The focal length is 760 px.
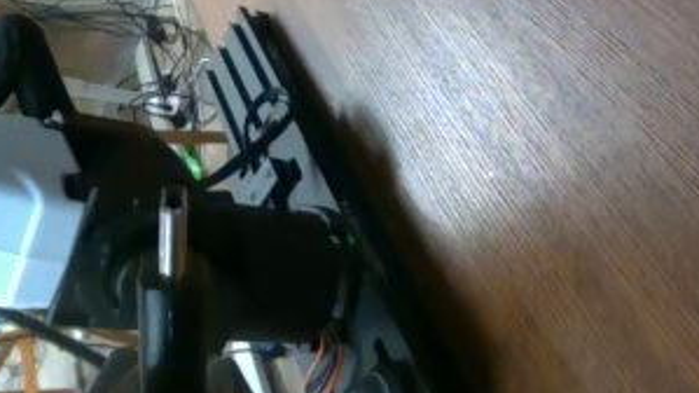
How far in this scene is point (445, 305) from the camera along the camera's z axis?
14.17 inches

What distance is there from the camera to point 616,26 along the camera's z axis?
0.309 metres

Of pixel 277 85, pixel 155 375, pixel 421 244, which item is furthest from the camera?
pixel 277 85

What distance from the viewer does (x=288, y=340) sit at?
0.349 metres

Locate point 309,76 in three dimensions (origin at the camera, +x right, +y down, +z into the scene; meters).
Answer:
(-0.025, -0.072, 0.459)

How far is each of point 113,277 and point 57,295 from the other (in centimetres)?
2.2

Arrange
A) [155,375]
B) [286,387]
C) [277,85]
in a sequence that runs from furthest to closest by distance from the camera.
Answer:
[277,85]
[286,387]
[155,375]

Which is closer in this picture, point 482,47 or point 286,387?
point 482,47

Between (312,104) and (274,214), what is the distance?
11.9cm

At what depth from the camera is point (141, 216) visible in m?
0.273

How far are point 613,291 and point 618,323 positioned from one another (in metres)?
0.011

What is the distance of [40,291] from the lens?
269 mm

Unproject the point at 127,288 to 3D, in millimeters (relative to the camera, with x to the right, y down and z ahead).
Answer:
(-82, 35, 277)

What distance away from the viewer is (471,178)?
14.01 inches

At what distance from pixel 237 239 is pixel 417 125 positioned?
0.397 feet

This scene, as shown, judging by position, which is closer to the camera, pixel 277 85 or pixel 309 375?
pixel 309 375

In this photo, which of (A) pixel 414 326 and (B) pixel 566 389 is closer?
(B) pixel 566 389

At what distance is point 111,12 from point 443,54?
232.6cm

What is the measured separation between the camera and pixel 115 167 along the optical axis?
0.918ft

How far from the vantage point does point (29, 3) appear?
2.348m

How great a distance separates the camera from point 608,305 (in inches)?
11.88

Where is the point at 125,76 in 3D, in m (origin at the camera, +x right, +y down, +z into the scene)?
(-0.799, -0.426, 2.609)

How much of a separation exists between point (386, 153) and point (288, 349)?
110 mm
